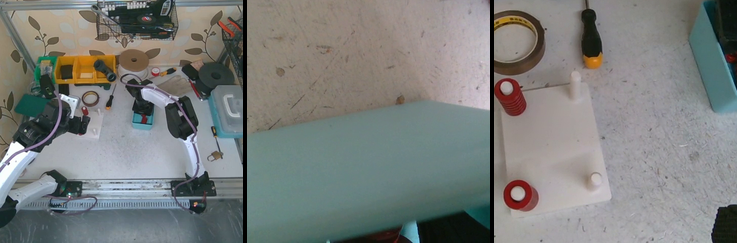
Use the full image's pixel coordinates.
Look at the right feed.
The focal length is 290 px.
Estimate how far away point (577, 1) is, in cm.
46.2
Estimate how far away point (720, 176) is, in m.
0.370
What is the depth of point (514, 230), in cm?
34.1
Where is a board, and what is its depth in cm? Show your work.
Pixel: (556, 153)
Opposite edges: (538, 88), (562, 209)
Span in pixels = sqrt((562 - 538)**2 + (209 - 88)**2) = 123 px
Physical span ~ 16.0 cm
Distance from the camera = focal length * physical span / span in pixels = 290 * 16.0 / 123 = 37.7 cm
